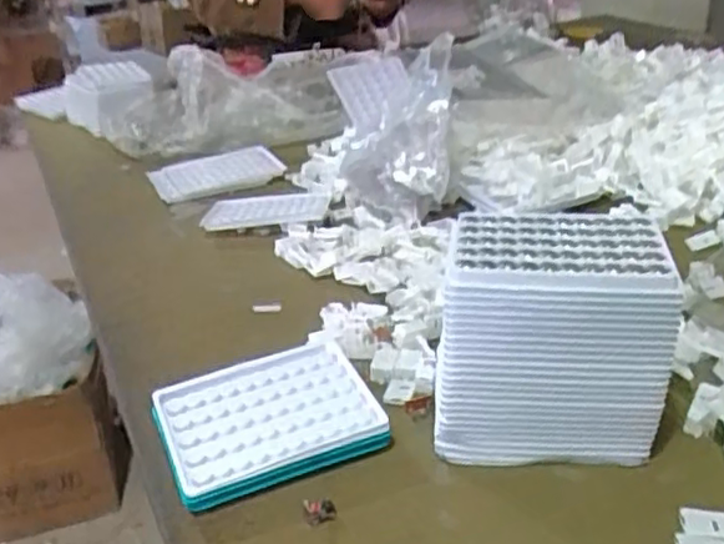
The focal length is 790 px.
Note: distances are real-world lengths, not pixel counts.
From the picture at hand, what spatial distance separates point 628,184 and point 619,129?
0.364ft

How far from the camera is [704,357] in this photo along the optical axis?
21.72 inches

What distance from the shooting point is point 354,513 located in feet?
1.49

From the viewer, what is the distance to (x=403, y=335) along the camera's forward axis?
58.8 centimetres

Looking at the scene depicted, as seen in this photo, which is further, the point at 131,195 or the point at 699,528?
the point at 131,195

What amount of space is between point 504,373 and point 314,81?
0.75 m

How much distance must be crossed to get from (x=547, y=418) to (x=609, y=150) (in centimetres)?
48.7

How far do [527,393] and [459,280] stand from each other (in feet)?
0.28

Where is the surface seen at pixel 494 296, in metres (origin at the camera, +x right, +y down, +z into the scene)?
(0.075, 0.014, 0.448)

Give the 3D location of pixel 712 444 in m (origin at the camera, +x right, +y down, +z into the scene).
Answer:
(0.220, 0.108, 0.496)

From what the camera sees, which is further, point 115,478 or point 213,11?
point 213,11

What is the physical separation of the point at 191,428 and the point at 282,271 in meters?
0.25

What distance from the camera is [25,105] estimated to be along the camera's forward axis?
1.28 m

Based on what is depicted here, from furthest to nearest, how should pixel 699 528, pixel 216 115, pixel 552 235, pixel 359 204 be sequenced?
pixel 216 115 → pixel 359 204 → pixel 552 235 → pixel 699 528

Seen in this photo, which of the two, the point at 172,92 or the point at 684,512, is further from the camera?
the point at 172,92

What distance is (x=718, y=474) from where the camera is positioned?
472 mm

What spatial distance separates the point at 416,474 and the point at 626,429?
12.8 cm

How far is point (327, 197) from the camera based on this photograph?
2.800ft

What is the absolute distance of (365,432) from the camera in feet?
1.61

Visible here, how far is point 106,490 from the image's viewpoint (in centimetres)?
136.9

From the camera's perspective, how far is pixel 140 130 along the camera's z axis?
1.02m

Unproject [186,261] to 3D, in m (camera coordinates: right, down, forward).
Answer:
(-0.168, -0.010, 0.751)

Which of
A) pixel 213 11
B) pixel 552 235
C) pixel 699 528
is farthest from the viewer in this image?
pixel 213 11
